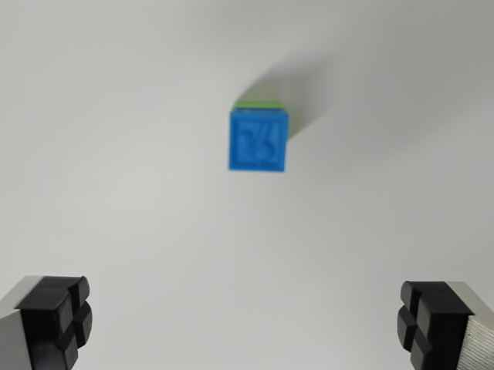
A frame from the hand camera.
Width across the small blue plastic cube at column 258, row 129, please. ~5.2 cm
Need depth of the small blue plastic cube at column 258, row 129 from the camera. ~35.6 cm
